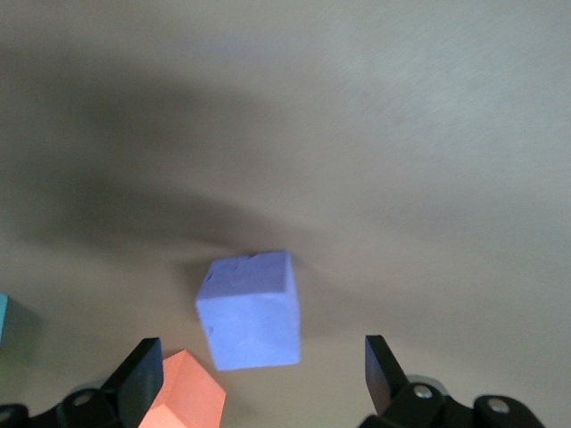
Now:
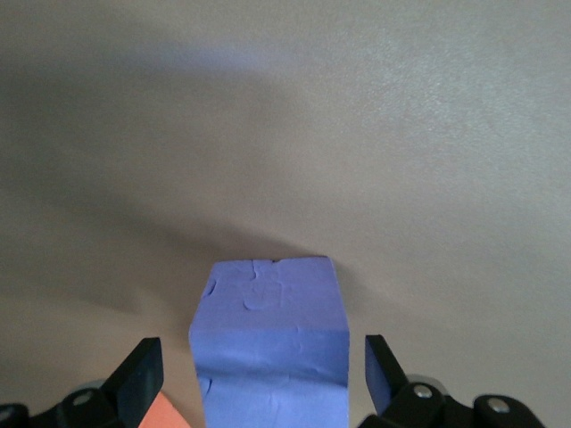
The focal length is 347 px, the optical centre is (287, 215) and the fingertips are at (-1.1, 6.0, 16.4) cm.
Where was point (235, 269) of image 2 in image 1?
[226, 263]
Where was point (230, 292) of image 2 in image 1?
[221, 277]
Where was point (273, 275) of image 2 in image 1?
[249, 265]
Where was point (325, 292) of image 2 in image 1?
[279, 272]
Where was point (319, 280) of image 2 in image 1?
[278, 266]
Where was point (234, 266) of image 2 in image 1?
[225, 261]
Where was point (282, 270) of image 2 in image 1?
[255, 262]
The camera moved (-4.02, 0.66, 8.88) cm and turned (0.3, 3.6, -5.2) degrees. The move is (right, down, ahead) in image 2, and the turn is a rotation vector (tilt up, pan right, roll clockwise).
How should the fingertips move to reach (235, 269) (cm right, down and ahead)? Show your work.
Same point in image 1: (226, 263)
Lens distortion: small
With the camera's turn undone = (226, 263) rotated by (-0.3, -3.6, 5.2) degrees = (199, 259)
Shift in x = 199 - 235 = -36 px
Pixels from centre = 199 - 287 = -88 px
Depth = (focal length * move right - pixels from centre * move ahead) / shift = (347 * (-4.02) - (-88) * 8.88) / (-36) = (-1394.94 - (-781.44)) / (-36) = -613.5 / (-36) = 17.0 cm
Right of the camera = (x - centre x) * depth / focal length = (235 - 287) * 17.0 / 347 = -2.5 cm
Down from the camera = (y - centre y) * depth / focal length = (269 - 215) * 17.0 / 347 = 2.6 cm
From the fingertips = (right, down, depth) - fingertips = (-2.5, 2.6, 17.0) - (-1.1, 6.0, 16.4) = (-1.4, -3.4, 0.6) cm
If I closed now, would that point be between the fingertips? no
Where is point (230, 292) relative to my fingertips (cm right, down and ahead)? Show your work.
Same point in image 1: (221, 277)
Lens distortion: small
With the camera's turn undone = (221, 277) rotated by (-0.3, -3.6, 5.2) degrees = (193, 272)
Shift in x = 193 - 230 = -37 px
Pixels from centre = 193 - 287 = -94 px
Depth = (focal length * move right - pixels from centre * move ahead) / shift = (347 * (-4.02) - (-94) * 8.88) / (-37) = (-1394.94 - (-834.72)) / (-37) = -560.22 / (-37) = 15.1 cm
Right of the camera = (x - centre x) * depth / focal length = (230 - 287) * 15.1 / 347 = -2.5 cm
Down from the camera = (y - centre y) * depth / focal length = (292 - 215) * 15.1 / 347 = 3.4 cm
From the fingertips = (right, down, depth) - fingertips = (-2.5, 3.4, 15.1) - (-1.1, 6.0, 16.4) = (-1.4, -2.6, -1.3) cm
If I closed now, would that point be between the fingertips? no
